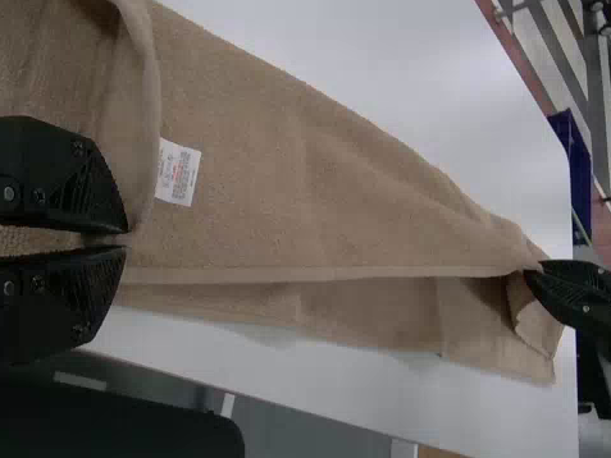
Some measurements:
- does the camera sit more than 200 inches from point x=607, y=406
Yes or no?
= No
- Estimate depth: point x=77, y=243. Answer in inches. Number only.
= 8.9
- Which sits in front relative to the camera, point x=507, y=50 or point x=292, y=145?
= point x=292, y=145
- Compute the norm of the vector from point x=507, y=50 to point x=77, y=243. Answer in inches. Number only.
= 153.4
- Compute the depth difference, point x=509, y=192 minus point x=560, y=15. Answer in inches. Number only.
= -172.5
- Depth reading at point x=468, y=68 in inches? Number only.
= 25.9
